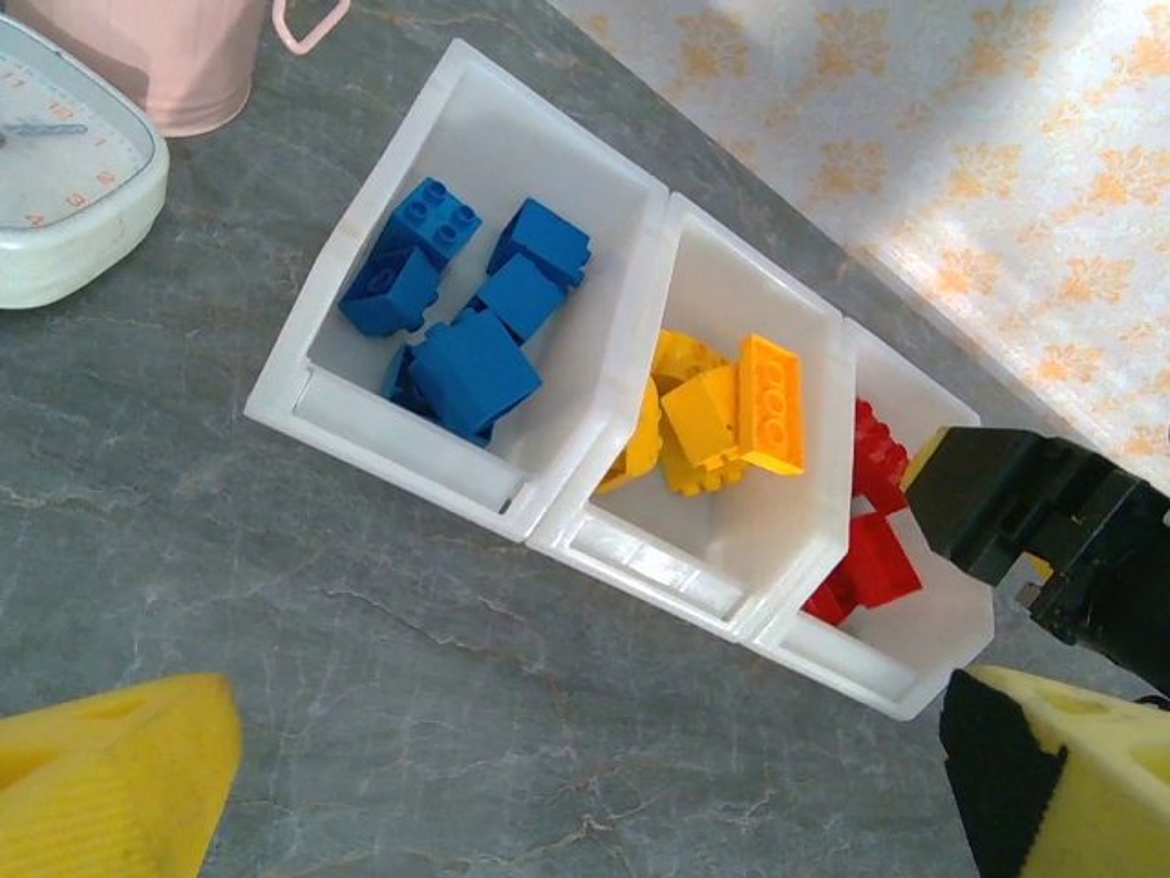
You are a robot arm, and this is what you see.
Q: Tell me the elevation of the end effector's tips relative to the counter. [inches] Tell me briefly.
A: I'd estimate 8.1 inches.
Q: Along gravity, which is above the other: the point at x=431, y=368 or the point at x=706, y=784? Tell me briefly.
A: The point at x=431, y=368 is higher.
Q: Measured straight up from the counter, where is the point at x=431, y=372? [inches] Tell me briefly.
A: It's 1.7 inches up.
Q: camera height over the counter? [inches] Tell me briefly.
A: The camera is at 11.4 inches.
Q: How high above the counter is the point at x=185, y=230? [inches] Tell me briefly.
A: Its height is 0.0 inches.
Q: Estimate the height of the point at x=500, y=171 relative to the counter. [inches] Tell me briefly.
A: It's 1.5 inches up.
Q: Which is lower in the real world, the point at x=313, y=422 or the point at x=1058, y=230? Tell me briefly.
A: It's the point at x=313, y=422.
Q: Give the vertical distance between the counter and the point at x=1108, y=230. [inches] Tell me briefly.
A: It's 5.0 inches up.
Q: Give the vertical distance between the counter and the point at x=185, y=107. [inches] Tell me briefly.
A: Its height is 0.7 inches.
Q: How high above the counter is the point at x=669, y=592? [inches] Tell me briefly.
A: It's 1.5 inches up.
